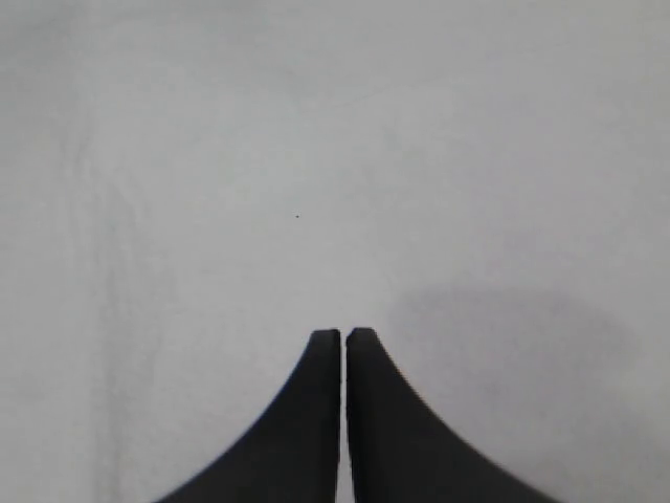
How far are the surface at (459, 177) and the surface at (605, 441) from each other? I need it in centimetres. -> 14.1 cm
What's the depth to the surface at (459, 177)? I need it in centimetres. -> 27.6 cm
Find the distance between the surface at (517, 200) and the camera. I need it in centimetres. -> 26.3 cm
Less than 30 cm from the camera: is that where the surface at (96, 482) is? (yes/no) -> Yes
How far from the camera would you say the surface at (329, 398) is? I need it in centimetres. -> 9.3 cm
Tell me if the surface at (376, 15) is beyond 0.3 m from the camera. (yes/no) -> Yes
